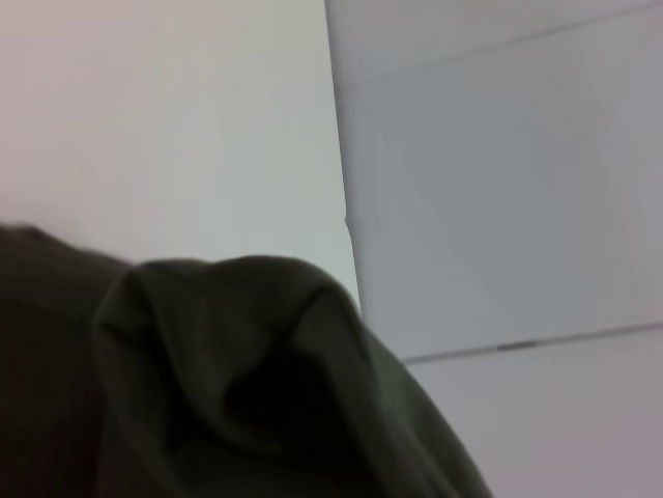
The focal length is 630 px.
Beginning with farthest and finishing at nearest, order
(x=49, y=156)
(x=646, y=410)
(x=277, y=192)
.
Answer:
1. (x=646, y=410)
2. (x=277, y=192)
3. (x=49, y=156)

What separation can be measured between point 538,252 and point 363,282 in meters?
0.219

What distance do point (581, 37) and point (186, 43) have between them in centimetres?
54.6

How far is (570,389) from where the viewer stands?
722 millimetres

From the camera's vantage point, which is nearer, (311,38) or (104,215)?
(104,215)

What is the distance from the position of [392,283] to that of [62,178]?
22.25 inches

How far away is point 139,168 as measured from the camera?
36.0 cm

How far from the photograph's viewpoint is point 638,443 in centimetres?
68.9

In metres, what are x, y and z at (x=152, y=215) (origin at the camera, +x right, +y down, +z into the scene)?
(-0.099, -0.022, 0.364)

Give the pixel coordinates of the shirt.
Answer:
(207,384)

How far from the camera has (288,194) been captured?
61.0 centimetres

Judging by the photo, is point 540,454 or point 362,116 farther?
point 362,116

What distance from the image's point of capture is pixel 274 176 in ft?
1.900

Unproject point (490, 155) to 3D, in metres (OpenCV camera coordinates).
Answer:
(0.210, -0.125, 0.802)

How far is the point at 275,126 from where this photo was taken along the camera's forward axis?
609mm

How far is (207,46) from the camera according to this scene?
0.488 m

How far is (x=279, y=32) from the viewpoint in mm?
680

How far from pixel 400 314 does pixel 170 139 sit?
0.471 metres
